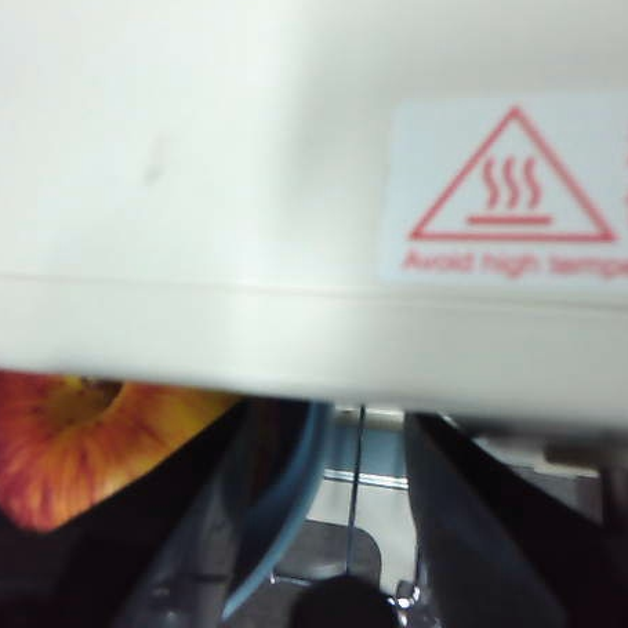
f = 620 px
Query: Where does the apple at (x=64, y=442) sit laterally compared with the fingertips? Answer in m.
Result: 0.06 m left or so.
